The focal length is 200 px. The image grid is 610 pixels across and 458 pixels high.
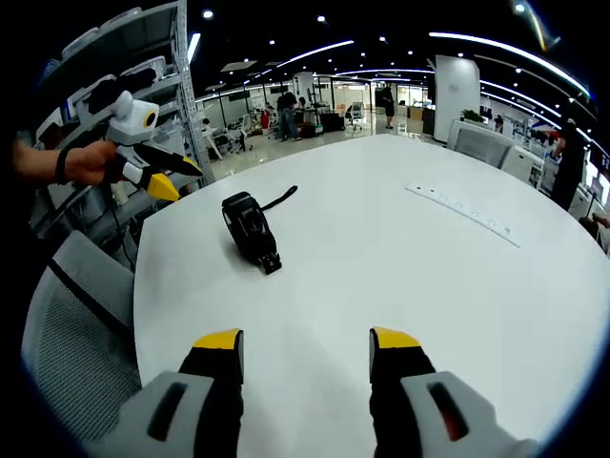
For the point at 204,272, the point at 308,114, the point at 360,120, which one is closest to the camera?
the point at 204,272

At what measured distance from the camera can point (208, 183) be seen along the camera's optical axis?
921 mm

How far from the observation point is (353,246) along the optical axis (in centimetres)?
27.9

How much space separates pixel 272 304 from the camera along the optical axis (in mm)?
217

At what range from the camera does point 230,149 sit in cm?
413.8

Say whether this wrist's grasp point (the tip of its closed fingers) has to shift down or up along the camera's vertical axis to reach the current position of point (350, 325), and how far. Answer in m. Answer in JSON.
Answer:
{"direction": "down", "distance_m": 0.029}

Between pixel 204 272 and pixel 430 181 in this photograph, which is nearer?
pixel 204 272

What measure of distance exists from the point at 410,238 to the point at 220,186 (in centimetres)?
50.2

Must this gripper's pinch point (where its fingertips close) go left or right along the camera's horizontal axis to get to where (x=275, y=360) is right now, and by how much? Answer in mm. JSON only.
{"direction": "left", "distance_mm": 35}

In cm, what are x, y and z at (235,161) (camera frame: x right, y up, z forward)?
(-137.3, 140.2, 345.1)

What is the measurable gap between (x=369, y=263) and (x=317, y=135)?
475.8cm

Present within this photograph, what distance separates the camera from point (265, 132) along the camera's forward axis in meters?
4.815

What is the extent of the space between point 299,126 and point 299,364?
16.289 ft

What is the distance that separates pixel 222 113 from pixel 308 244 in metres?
5.964

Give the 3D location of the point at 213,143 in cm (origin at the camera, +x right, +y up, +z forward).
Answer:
(-199.1, 194.4, 358.7)

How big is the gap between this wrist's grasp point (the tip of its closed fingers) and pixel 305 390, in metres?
0.074

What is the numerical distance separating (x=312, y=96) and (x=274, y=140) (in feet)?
6.211

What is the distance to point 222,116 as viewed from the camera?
14.988 feet

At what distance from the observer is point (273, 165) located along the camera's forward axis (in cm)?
61.0

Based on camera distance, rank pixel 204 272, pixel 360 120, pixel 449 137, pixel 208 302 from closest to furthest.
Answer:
pixel 208 302 < pixel 204 272 < pixel 449 137 < pixel 360 120

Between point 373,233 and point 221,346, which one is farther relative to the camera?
point 373,233

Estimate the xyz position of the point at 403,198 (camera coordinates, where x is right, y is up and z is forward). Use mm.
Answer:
(191, 75, 371)

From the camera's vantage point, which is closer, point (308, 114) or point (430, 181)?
point (430, 181)

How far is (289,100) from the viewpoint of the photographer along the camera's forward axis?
4178mm

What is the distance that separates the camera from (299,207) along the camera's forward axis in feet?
1.245

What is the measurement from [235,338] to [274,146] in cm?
439.3

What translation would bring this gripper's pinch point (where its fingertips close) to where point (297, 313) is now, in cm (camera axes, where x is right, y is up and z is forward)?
(-1.6, -2.1, 8.0)
